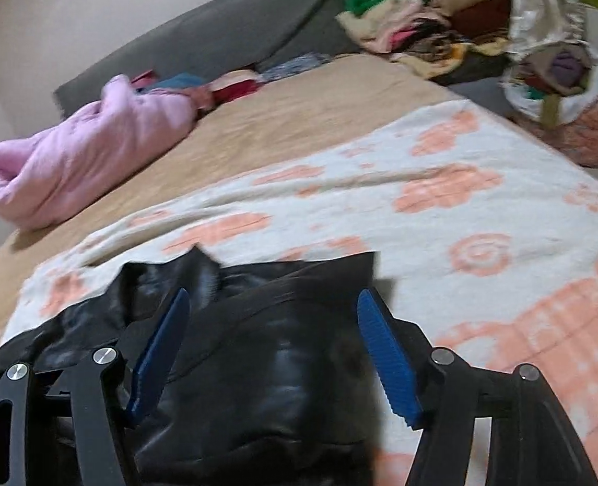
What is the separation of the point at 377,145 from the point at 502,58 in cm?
116.8

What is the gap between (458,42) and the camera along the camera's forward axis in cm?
110.1

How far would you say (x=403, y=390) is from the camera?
0.242 feet

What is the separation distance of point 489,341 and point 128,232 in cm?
56.7

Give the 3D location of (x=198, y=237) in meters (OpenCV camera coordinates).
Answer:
(-0.155, -0.007, 0.479)

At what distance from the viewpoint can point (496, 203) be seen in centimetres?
31.6

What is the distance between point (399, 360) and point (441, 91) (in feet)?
2.579

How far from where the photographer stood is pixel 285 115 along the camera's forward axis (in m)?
0.903

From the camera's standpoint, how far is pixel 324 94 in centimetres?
96.5

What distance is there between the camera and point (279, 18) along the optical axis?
4.943 feet

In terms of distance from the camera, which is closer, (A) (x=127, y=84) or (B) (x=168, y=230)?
(B) (x=168, y=230)

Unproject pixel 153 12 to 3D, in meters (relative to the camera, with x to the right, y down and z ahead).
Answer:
(-0.945, -1.509, 1.548)

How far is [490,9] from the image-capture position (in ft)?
3.301

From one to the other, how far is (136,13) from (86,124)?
54.71 inches

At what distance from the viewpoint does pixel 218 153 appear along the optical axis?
32.46 inches

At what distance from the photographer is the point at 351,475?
0.160 m

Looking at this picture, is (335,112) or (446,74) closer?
(335,112)

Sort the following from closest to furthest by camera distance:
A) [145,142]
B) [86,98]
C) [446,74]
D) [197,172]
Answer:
[197,172] → [145,142] → [446,74] → [86,98]

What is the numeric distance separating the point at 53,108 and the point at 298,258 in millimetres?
2657

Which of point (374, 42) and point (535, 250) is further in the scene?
point (374, 42)

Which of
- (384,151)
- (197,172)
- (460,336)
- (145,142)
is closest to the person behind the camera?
(460,336)

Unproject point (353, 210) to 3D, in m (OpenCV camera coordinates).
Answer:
(0.070, -0.042, 0.408)

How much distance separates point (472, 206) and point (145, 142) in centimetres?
102.2
